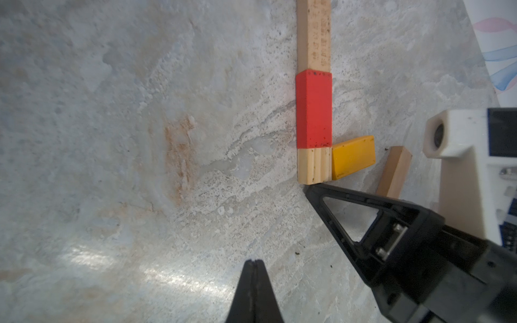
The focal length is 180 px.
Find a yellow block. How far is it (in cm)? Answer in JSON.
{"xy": [353, 156], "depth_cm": 17.9}
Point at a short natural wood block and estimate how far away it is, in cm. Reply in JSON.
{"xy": [314, 165], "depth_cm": 15.8}
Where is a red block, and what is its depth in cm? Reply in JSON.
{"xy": [313, 109], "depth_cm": 15.3}
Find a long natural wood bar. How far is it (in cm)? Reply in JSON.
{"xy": [313, 33], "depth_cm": 14.7}
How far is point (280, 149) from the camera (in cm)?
15.9
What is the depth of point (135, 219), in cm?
11.6
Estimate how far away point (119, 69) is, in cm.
10.6
